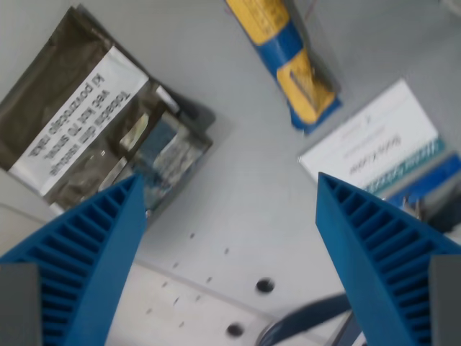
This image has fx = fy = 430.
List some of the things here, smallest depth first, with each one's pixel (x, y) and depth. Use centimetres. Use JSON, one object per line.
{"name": "yellow and blue wrapper", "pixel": [268, 24], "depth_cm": 30.1}
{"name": "brown tobacco pouch", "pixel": [82, 112], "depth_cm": 35.6}
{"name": "white business card", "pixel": [392, 136], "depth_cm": 36.7}
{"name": "dark blue strap", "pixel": [310, 316], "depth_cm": 43.7}

